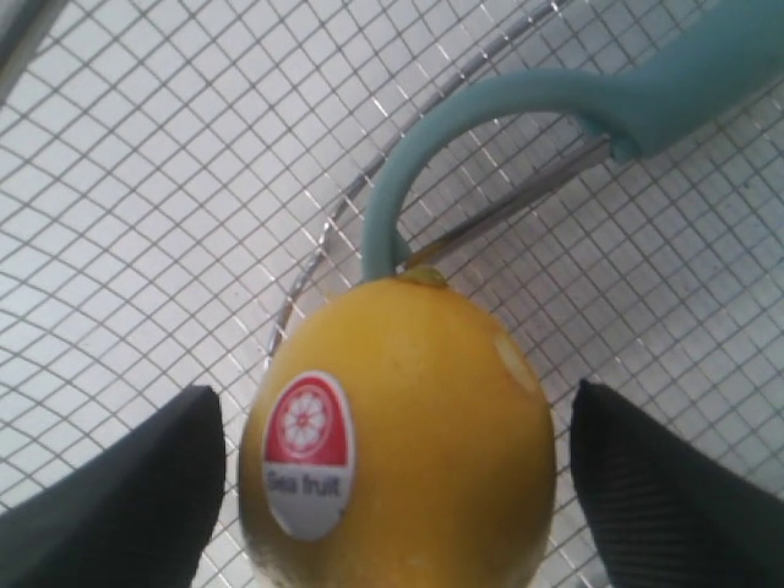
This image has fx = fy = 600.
Lateral offset, tool tip to the red sticker seen at (308, 447)? I need it in meters. left: 0.014
Work out how far the gripper fingertips are from the lemon seen at (398, 429). I need it in meters. Just the number. 0.032
In this picture, how far from the camera is the red sticker seen at (308, 447)? I need it in meters. Just the number. 0.090
